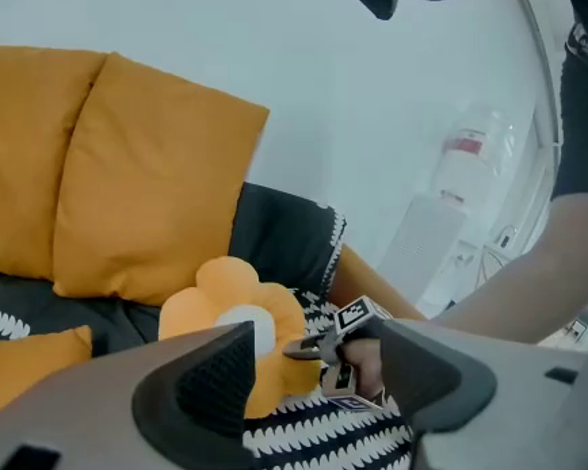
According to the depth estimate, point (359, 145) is 61.4 cm from the camera.
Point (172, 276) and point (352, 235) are 62.3 cm apart.
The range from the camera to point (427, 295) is 74.5 cm.
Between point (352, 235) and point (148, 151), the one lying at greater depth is point (352, 235).
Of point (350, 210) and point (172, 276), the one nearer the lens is point (172, 276).
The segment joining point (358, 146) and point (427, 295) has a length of 66.8 cm.
